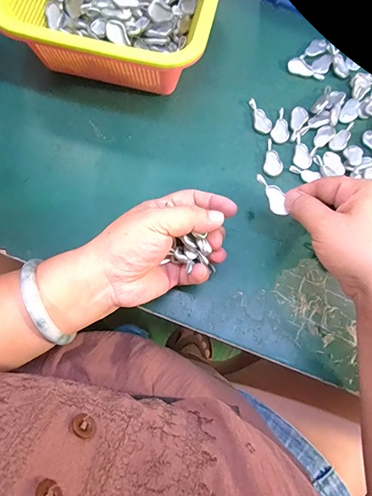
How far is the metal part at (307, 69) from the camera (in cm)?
38.5
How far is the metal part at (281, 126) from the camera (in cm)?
36.1
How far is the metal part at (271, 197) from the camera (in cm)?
29.2
